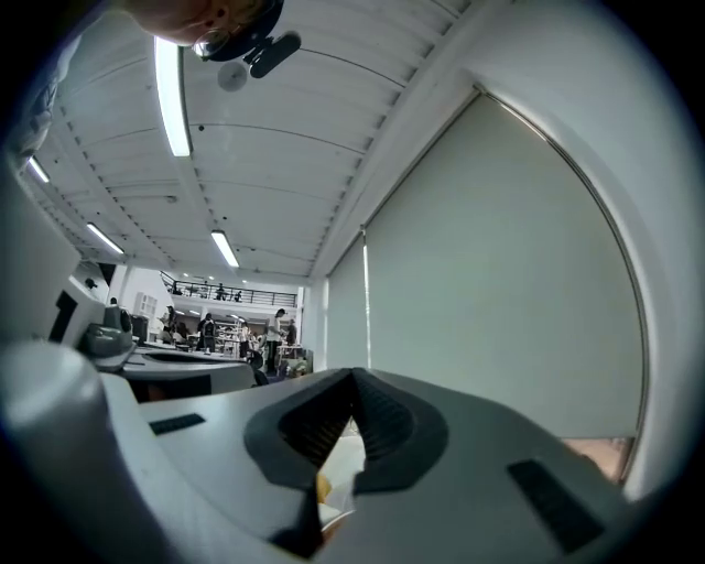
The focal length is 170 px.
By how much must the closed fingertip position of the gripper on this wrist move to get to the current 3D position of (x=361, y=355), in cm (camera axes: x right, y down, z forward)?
(10.8, 70.2, 158.6)

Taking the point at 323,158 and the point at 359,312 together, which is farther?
the point at 359,312

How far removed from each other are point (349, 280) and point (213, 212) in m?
2.235

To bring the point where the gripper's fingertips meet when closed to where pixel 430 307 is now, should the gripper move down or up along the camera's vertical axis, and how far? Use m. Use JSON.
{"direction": "down", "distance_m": 0.089}

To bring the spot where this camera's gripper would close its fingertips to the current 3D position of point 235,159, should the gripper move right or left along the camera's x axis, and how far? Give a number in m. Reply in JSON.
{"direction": "left", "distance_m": 1.183}

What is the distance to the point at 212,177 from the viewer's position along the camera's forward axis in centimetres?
135.8

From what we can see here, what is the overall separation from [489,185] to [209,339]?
5.530 meters

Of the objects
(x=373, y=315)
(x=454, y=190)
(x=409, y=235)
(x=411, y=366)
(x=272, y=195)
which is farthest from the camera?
(x=272, y=195)

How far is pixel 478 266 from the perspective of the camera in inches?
27.01

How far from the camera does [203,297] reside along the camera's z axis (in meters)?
3.877

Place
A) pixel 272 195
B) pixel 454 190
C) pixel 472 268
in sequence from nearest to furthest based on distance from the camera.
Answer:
pixel 472 268
pixel 454 190
pixel 272 195

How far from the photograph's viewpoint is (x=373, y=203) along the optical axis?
65.77 inches

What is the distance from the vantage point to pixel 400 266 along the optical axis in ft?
4.212

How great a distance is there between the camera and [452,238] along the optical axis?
2.765 ft

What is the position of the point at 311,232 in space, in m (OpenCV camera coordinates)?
(-0.675, -0.847, 2.601)

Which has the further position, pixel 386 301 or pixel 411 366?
pixel 386 301

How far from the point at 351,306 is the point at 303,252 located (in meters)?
1.724

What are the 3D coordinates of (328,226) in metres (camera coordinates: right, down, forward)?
(-0.365, -0.901, 2.461)

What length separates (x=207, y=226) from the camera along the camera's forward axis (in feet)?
6.429

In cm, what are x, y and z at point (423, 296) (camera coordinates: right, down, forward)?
(45.7, 7.8, 101.6)

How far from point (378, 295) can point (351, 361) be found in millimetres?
924

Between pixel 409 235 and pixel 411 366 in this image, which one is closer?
pixel 411 366

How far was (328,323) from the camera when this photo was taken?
120.41 inches

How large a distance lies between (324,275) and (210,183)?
2.579 meters

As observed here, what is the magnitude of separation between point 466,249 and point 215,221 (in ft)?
10.204

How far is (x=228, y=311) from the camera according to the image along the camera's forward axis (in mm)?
4048

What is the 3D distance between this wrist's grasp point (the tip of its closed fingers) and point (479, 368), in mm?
832
